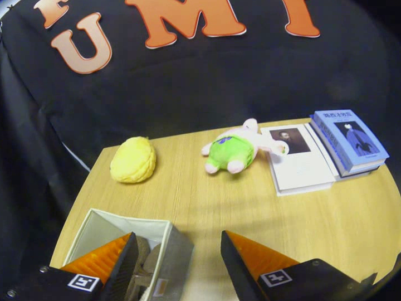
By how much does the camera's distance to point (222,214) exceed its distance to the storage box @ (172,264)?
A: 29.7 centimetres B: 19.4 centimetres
B
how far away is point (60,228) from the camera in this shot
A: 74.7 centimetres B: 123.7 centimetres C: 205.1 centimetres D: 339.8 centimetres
A
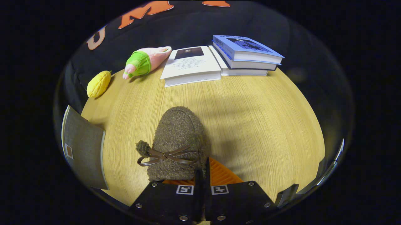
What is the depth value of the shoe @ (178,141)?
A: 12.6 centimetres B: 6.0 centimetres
A
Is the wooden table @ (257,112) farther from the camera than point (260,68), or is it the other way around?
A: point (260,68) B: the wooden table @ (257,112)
A
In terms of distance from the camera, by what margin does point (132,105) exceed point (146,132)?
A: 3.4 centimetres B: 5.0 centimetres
B
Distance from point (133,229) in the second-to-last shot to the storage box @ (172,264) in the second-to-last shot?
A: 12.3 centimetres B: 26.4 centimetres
A
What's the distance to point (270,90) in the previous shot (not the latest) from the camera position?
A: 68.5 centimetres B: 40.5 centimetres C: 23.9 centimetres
A
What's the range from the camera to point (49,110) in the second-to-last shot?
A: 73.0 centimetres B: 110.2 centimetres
A
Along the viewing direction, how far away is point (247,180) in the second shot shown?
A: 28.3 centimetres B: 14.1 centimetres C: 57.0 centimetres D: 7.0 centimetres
B
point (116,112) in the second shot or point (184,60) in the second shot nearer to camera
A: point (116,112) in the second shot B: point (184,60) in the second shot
A
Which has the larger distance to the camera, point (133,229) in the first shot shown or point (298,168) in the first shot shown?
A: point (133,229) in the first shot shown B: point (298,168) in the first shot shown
B
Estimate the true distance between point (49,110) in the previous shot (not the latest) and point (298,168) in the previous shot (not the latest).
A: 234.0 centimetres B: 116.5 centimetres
B
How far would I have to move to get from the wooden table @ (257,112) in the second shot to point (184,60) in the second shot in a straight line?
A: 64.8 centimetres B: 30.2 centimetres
B
